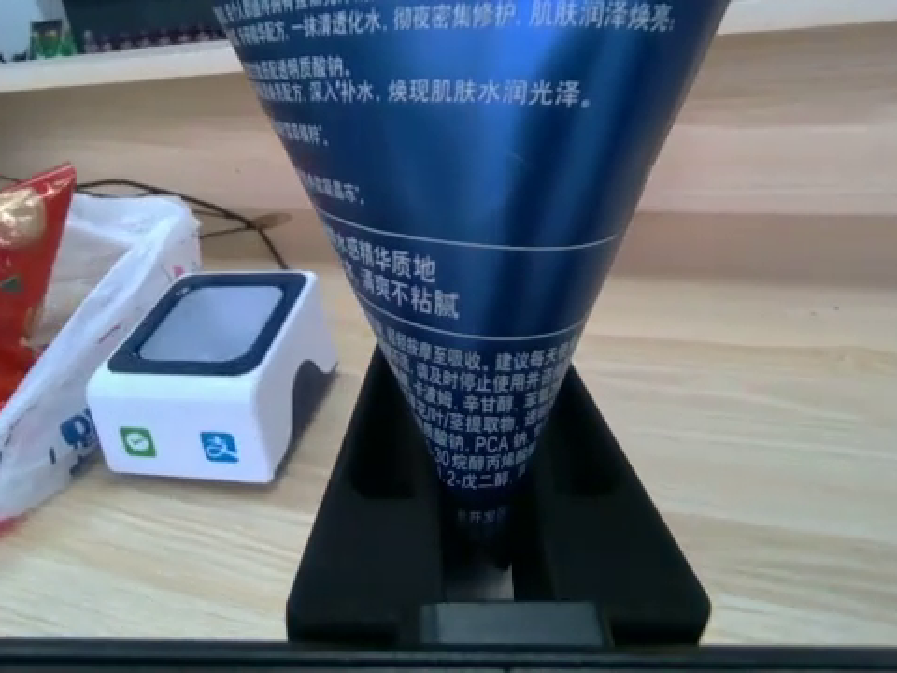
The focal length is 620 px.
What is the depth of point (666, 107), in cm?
5.7
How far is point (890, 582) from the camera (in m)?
0.23
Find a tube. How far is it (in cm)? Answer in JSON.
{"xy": [458, 243], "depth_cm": 6.0}
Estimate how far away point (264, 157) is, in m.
0.65
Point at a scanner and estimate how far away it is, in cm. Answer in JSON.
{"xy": [217, 374], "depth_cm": 29.5}
